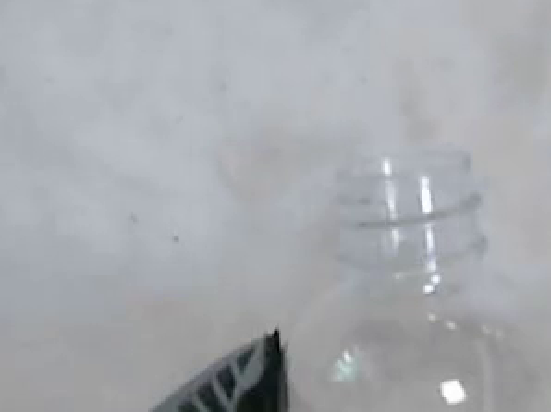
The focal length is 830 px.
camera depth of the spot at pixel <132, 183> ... 5.5 in
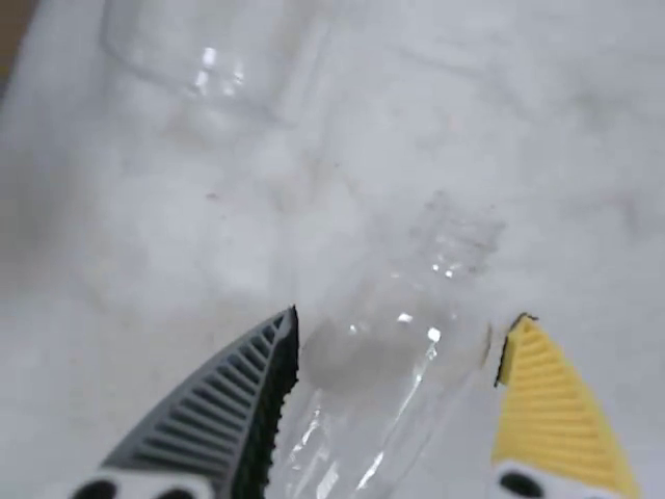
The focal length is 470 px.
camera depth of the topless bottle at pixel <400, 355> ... 5.8 in
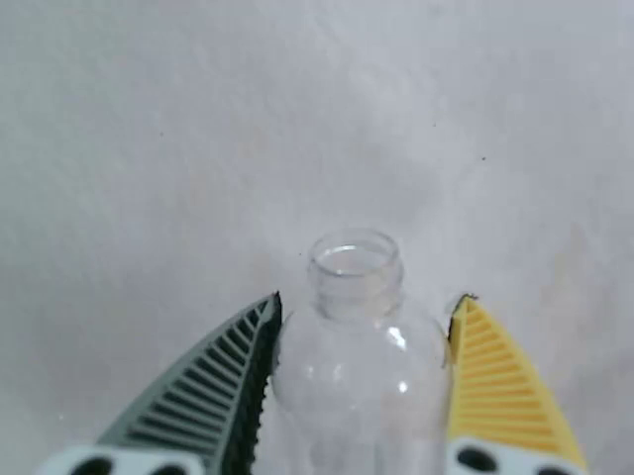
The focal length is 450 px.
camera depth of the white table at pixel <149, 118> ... 5.9 in
